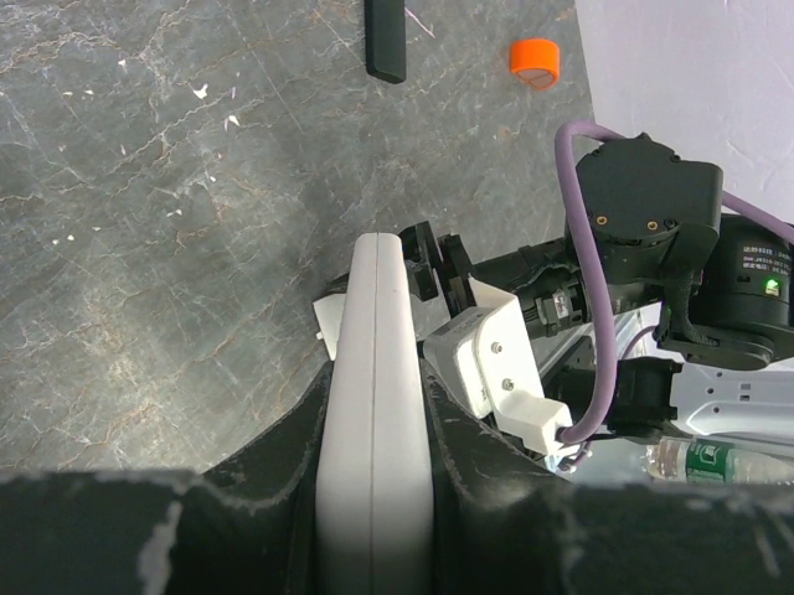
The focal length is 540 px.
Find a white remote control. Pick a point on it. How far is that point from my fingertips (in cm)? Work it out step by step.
Where the fingertips would meet: at (378, 366), depth ≈ 14.9 cm
White remote control: at (375, 326), depth ≈ 11.2 cm
Forward = object depth - fingertip depth = 11.2 - 14.9 = -3.7 cm
Right of the fingertips ≈ 0.0 cm
Down from the fingertips ≈ -1.3 cm
Distance = √(forward² + right² + down²) = √((-3.7)² + 0.0² + (-1.3)²) = 3.9 cm
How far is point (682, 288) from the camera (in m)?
0.283
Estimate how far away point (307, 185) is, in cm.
38.2
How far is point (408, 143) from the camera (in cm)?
46.1
